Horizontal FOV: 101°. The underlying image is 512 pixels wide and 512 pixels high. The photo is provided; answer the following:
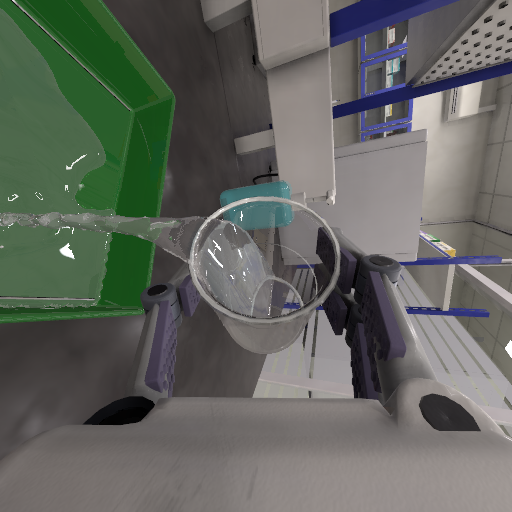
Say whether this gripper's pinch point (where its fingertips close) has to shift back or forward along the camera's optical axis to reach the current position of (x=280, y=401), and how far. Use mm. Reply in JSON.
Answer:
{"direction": "back", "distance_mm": 90}

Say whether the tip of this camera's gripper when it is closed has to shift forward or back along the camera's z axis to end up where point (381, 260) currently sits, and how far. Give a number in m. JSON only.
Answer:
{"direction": "back", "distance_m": 0.044}

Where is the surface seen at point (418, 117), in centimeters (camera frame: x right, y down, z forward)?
(233.9, -199.4, 302.5)

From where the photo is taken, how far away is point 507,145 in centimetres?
257.9

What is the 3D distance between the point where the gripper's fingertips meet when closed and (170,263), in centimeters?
16.7

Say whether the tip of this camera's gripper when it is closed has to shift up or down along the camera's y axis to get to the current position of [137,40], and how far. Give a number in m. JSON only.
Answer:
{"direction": "up", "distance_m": 0.240}

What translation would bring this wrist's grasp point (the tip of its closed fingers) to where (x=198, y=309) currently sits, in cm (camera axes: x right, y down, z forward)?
(-8.8, 6.9, 17.4)

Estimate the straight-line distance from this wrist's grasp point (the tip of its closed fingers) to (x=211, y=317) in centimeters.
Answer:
23.6

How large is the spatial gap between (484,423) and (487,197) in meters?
4.422

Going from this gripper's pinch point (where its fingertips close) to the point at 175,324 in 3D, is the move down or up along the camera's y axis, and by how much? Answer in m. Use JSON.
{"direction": "down", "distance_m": 0.023}

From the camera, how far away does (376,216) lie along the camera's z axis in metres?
0.626

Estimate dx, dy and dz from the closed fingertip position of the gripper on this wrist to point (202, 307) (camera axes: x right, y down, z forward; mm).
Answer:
(-85, 68, 183)

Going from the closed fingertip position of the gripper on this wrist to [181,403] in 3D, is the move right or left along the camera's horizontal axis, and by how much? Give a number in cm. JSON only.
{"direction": "left", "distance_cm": 1.9}

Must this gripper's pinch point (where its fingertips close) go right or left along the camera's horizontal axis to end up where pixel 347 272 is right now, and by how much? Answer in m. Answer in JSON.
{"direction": "right", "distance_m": 0.036}

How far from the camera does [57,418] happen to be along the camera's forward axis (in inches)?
5.84

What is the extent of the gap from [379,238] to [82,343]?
0.715 m

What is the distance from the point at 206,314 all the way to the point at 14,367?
20.7 cm

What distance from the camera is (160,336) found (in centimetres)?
7.1

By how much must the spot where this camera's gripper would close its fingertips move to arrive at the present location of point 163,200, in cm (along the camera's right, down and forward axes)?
(-11.5, -7.5, 12.0)

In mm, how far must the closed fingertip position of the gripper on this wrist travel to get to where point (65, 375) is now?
166
